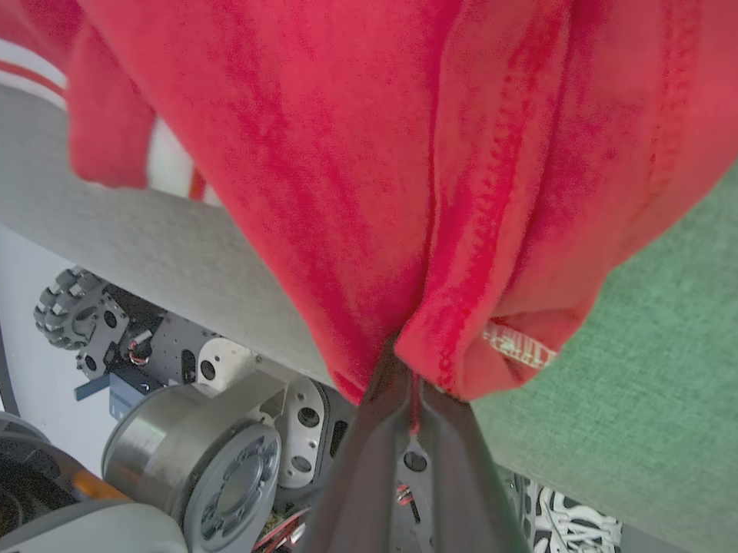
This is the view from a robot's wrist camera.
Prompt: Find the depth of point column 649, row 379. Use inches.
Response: 3.7 inches

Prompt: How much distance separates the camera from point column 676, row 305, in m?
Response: 0.084 metres

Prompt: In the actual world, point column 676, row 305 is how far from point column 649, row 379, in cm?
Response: 2.2 centimetres

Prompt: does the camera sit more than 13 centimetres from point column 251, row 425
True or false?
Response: True

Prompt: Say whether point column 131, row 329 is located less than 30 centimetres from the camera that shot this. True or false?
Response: False

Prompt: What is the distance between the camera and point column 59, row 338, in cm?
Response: 44.6 centimetres

